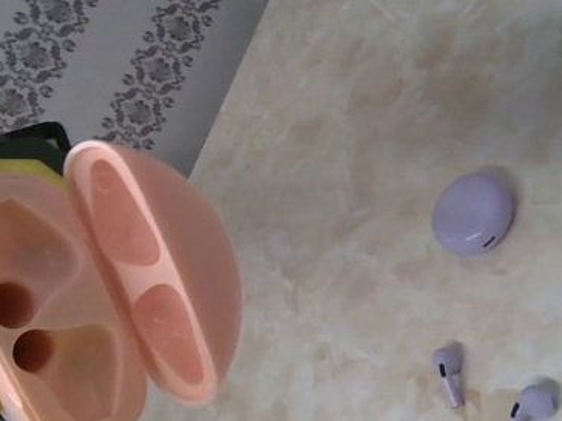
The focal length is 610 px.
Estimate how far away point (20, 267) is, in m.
0.099
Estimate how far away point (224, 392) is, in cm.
49.7
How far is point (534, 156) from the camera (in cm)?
34.7
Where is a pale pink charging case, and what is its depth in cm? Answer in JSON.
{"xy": [87, 289], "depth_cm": 10.2}
